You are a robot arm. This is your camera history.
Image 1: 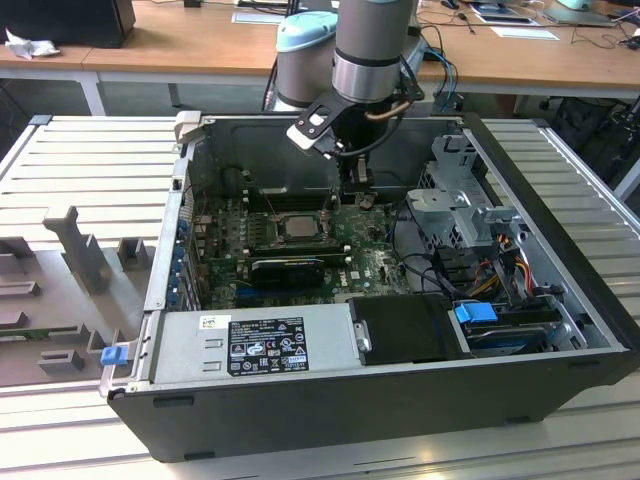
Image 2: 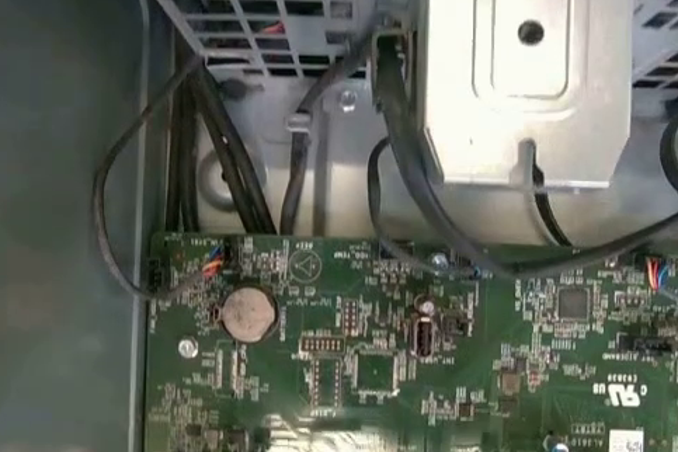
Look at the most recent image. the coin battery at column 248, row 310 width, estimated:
20 millimeters
